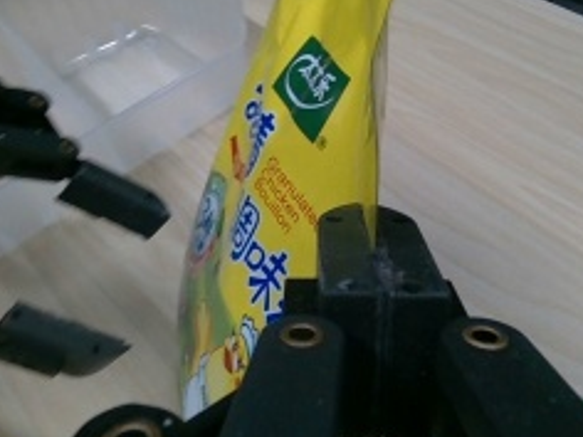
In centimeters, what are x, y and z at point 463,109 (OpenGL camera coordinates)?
(11.4, 7.2, -35.1)

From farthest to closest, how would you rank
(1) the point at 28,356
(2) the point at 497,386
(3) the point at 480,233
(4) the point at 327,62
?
(3) the point at 480,233, (1) the point at 28,356, (4) the point at 327,62, (2) the point at 497,386

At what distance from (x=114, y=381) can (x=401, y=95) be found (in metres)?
0.251

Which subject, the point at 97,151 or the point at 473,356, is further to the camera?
the point at 97,151

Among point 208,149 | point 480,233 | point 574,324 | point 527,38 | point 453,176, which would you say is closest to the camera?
point 574,324

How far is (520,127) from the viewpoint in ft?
1.105

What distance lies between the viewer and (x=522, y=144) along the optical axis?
0.328 metres

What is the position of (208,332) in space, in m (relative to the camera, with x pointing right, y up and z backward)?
(-0.027, -0.037, -0.178)

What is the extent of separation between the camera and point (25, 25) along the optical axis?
369 millimetres

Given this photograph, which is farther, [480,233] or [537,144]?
[537,144]

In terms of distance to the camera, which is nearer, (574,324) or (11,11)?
(574,324)

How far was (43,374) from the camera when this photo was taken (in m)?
0.172

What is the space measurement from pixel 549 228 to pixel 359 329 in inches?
9.86

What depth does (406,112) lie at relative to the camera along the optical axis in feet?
1.160

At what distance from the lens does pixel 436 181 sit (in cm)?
31.6

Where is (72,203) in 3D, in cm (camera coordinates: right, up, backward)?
(-8.5, 0.6, -21.1)

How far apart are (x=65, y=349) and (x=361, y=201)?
111mm

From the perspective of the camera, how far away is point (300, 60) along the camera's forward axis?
5.36 inches

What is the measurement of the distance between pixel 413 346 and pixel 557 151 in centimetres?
29.0

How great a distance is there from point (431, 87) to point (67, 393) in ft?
0.945

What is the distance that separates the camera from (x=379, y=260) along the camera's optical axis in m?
0.087

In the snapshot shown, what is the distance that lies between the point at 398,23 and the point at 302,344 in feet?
1.287

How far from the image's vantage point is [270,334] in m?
0.072
